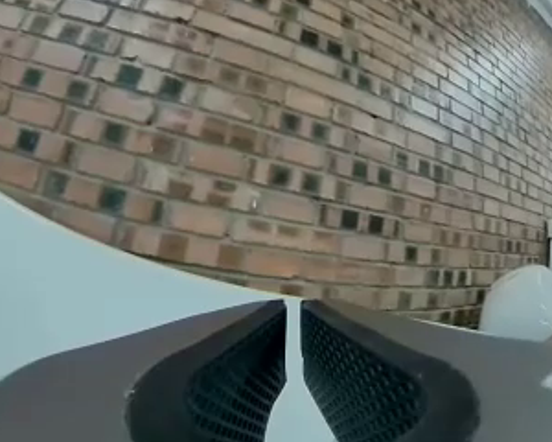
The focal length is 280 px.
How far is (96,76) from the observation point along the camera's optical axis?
43.3 cm

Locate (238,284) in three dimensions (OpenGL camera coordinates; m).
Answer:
(-0.071, -0.121, -0.535)

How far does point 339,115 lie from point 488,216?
2.101ft

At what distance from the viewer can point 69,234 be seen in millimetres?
425

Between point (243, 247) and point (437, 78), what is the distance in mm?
771

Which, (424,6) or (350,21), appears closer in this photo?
(350,21)

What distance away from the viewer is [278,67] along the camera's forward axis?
550 millimetres

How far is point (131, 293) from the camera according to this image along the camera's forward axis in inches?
17.31

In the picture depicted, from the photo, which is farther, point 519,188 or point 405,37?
point 519,188

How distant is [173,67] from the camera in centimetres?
47.9

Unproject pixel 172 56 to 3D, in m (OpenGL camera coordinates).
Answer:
(-0.217, 0.324, -0.477)

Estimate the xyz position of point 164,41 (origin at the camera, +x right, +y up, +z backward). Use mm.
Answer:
(-236, 357, -469)

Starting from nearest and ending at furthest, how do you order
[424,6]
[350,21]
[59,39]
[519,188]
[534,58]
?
[59,39] < [350,21] < [424,6] < [519,188] < [534,58]

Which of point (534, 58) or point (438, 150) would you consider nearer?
point (438, 150)

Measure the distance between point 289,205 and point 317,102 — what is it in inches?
9.62

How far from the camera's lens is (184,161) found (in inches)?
19.64

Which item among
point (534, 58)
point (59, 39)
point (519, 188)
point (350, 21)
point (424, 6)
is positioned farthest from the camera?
point (534, 58)

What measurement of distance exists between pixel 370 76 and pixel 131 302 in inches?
28.68

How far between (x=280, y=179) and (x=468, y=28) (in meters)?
1.041

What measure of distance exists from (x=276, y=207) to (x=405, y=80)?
0.529 meters

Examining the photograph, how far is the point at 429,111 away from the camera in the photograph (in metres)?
0.703

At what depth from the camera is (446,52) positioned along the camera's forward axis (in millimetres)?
740

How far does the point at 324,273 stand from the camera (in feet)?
1.964
